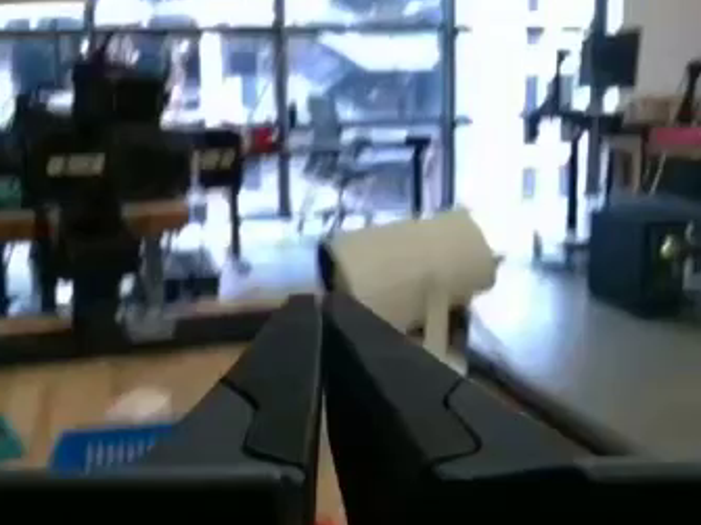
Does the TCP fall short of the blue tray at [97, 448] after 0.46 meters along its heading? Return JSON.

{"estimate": false}

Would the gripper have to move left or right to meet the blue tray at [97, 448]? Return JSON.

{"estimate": "left"}

